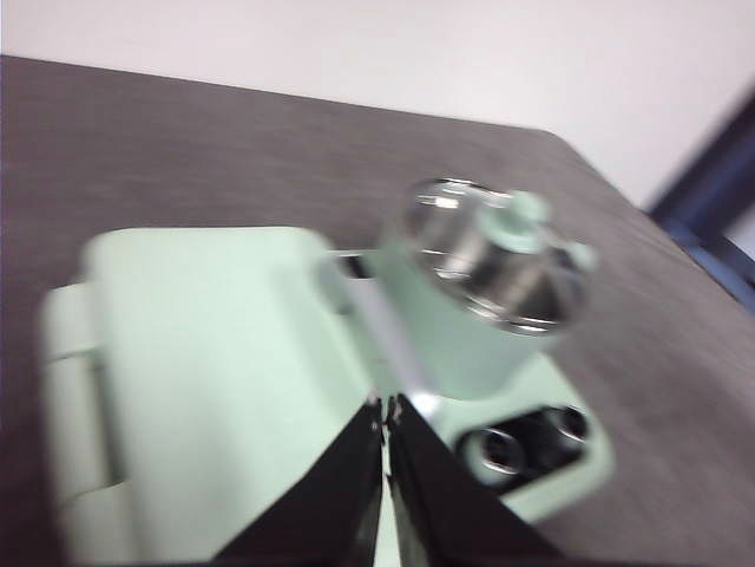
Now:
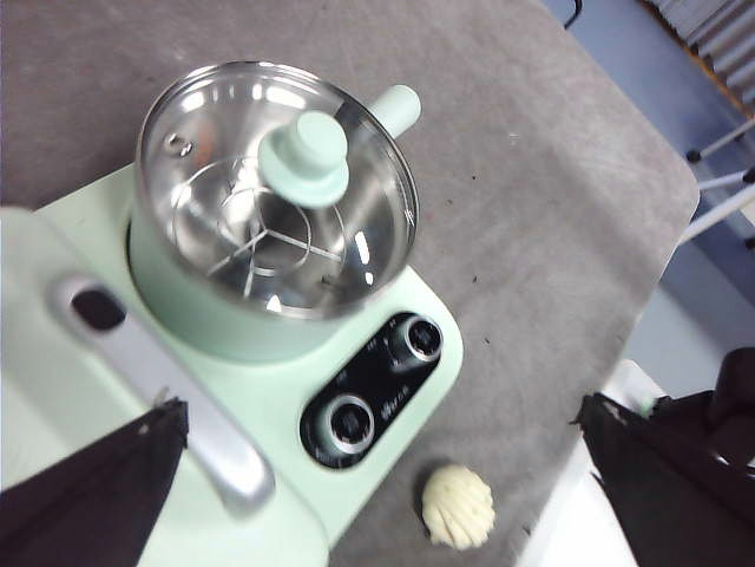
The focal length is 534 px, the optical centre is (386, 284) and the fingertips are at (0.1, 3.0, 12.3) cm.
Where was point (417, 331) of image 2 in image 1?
[570, 417]
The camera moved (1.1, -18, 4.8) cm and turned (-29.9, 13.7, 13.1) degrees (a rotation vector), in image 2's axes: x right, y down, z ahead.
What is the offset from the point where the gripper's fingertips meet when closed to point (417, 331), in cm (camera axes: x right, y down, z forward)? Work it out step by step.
Match in image 1: (570, 417)
Lens distortion: small
With the camera's turn undone = (570, 417) rotated by (29.9, -13.7, -13.1) degrees = (429, 103)
Shift in y = 103 − 331 = -228 px
Pixels from centre = 103 − 284 = -181 px
Depth = (focal length × move down − pixels from centre × move ahead) ÷ shift = (534 × (-18) − (-181) × 4.8) ÷ (-228) = (-9612 − (-868.8)) ÷ (-228) = -8743.2 ÷ (-228) = 38.3 cm
Right of the camera = (x − centre x) × depth ÷ focal length = (417 − 386) × 38.3 ÷ 534 = 2.2 cm
Down from the camera = (y − centre y) × depth ÷ focal length = (331 − 284) × 38.3 ÷ 534 = 3.4 cm
Offset = (right, down, depth) − fingertips = (2.2, 3.4, 38.3) − (0.1, 3.0, 12.3) = (2.1, 0.4, 26.0) cm
Between the fingers? no
